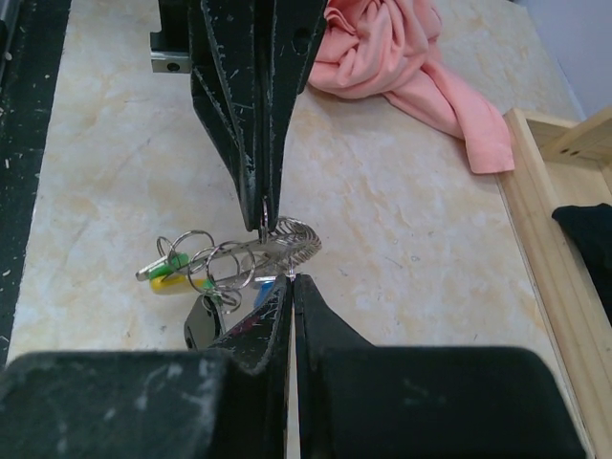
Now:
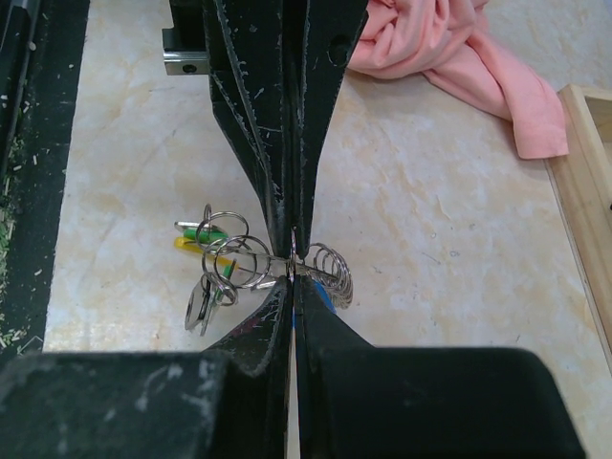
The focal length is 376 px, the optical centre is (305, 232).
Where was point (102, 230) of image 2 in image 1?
[75, 231]
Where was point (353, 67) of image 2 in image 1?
[319, 87]
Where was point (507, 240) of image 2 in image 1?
[463, 247]
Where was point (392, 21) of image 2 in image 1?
[354, 46]
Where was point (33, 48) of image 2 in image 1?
[9, 58]
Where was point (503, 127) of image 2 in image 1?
[457, 145]
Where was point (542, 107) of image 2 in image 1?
[490, 127]
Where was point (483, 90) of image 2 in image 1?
[438, 111]
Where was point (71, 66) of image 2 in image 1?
[47, 76]
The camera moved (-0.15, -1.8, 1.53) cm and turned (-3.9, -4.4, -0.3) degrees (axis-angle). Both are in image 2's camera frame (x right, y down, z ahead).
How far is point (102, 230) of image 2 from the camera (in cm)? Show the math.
Same point in image 1: (75, 231)
Lens distortion: small
With the camera's turn undone = (75, 231) rotated by (3.9, 4.4, 0.3) degrees = (113, 205)
Disparity in y = 205 − 230 = -25 px
Pixels from centre = 205 − 232 = -27 px
Depth = (focal length × move down − pixels from centre × move ahead) / disparity = (376 × (-1.8) − (-27) × 1.53) / (-25) = (-676.8 − (-41.31)) / (-25) = -635.49 / (-25) = 25.4 cm
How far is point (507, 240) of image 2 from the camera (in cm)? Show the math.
Same point in image 1: (463, 247)
Lens distortion: small
With the camera's turn undone = (463, 247) rotated by (3.9, 4.4, 0.3) degrees = (498, 222)
Disparity in y = 222 − 240 = -18 px
Pixels from centre = 222 − 232 = -10 px
Depth = (focal length × move down − pixels from centre × move ahead) / disparity = (376 × (-1.8) − (-10) × 1.53) / (-18) = (-676.8 − (-15.3)) / (-18) = -661.5 / (-18) = 36.8 cm
